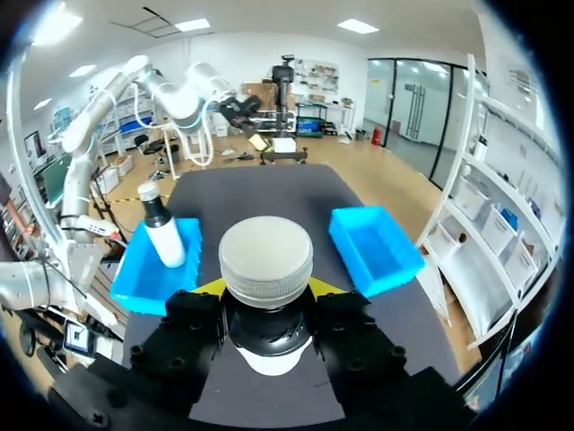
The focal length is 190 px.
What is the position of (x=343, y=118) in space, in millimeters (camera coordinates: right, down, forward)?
(1751, -2355, 4295)

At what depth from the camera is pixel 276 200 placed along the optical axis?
0.620 meters

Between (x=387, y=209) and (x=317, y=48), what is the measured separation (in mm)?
4082

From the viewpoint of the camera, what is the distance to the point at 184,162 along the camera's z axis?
8.701ft

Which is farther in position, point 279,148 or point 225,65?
point 225,65

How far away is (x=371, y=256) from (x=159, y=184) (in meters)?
2.473

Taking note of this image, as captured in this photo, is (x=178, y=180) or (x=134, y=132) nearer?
(x=178, y=180)

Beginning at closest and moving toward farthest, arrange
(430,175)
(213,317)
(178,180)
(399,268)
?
1. (213,317)
2. (399,268)
3. (178,180)
4. (430,175)

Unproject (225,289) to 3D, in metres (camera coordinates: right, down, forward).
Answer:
(-0.028, 0.043, 0.095)

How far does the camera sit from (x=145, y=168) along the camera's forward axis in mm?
2504

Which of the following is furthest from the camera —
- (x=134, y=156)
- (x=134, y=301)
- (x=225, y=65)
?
(x=225, y=65)

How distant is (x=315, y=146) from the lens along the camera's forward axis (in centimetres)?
335.1

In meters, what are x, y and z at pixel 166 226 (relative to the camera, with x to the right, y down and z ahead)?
(-0.208, 0.032, 0.317)

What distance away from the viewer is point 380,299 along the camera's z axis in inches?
13.13

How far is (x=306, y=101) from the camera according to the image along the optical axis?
3950 millimetres

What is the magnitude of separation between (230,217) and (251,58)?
4371mm

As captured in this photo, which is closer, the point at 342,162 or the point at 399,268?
the point at 399,268

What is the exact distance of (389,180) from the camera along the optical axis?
96.38 inches

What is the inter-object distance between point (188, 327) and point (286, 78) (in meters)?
2.734

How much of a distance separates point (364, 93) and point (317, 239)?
5.287 meters

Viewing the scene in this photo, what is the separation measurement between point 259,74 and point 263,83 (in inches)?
16.11

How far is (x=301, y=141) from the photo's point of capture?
11.751 feet

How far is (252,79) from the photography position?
3540 mm
